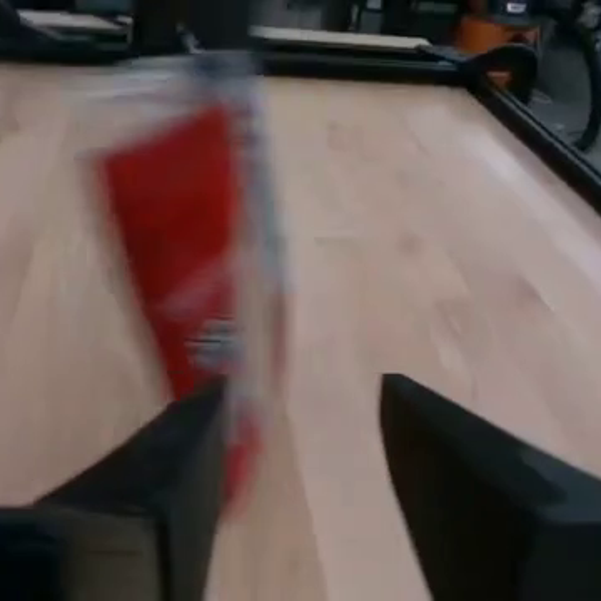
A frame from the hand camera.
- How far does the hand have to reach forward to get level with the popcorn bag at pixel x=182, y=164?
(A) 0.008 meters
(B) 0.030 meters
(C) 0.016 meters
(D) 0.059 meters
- D
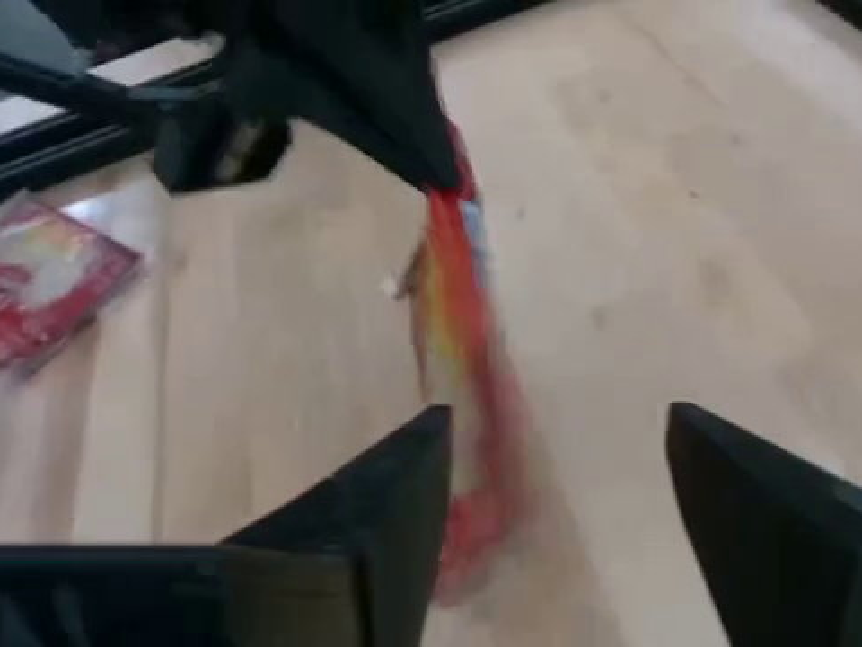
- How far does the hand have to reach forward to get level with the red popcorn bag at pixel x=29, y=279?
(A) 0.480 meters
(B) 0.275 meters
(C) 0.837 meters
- B
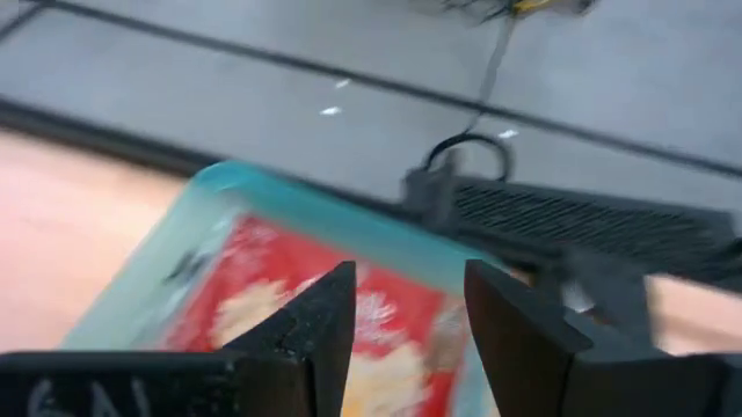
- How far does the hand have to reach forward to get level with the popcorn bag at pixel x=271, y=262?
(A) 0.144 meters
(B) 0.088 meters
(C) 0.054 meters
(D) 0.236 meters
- B
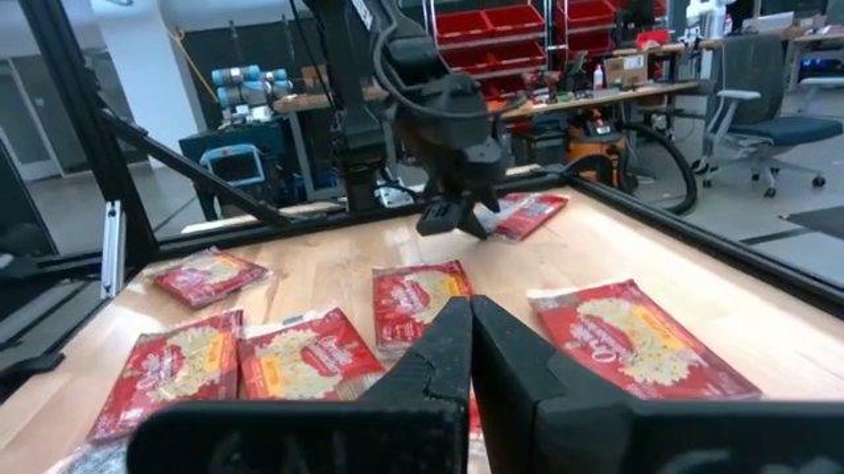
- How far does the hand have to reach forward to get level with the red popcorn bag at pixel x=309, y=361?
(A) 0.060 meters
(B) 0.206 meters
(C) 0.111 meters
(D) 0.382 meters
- B
